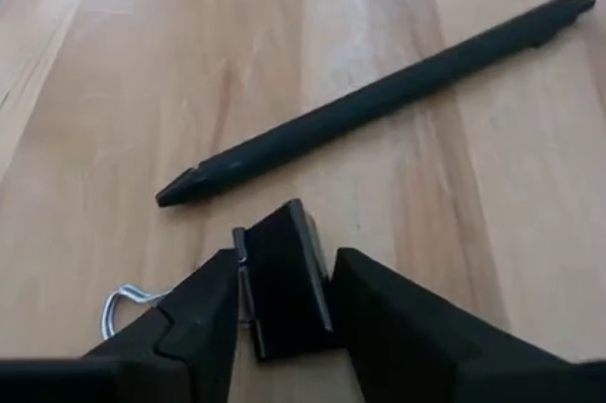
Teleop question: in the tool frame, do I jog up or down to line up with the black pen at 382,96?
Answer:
up
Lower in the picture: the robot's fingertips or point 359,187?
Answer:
the robot's fingertips
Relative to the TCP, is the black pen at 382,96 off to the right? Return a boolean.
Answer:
true
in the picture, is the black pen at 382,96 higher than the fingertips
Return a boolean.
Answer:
true
